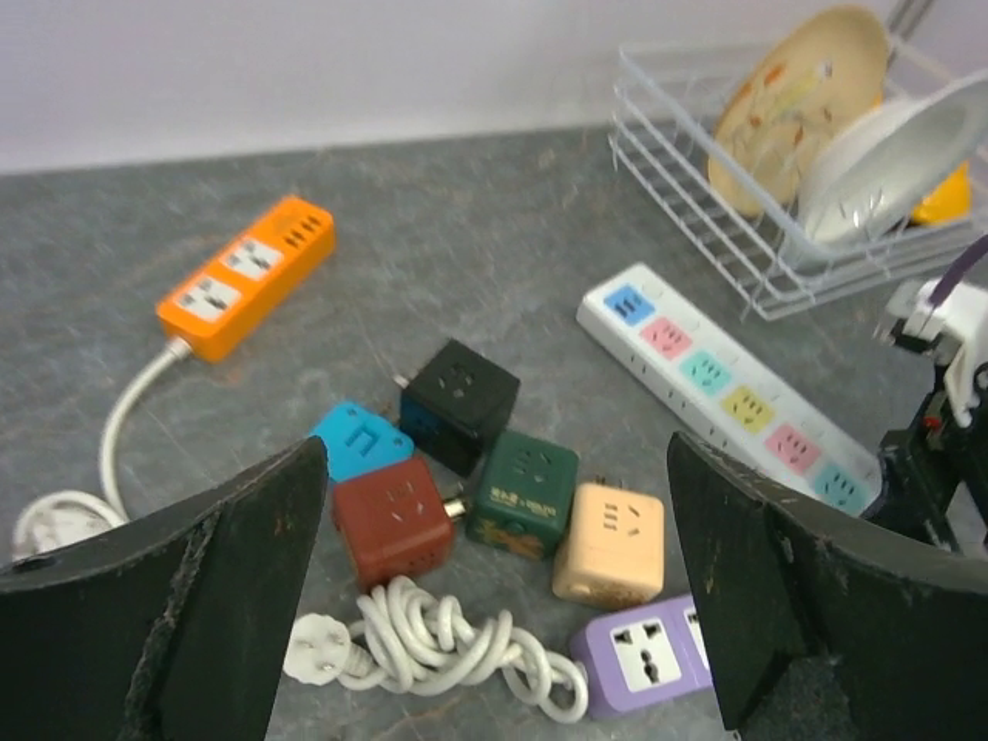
- Checking: how far is the purple power strip located at (642, 655) from my camera right now?
- 33.8 centimetres
- Which is closer: the white power strip located at (687, 362), the dark green cube adapter located at (522, 497)?
- the dark green cube adapter
- Quick one: is the tan cube plug located at (612, 554) under 3 centimetres wide? (Y/N)
- N
- Test: the dark green cube adapter located at (522, 497) width greater than 3 centimetres? (Y/N)
- Y
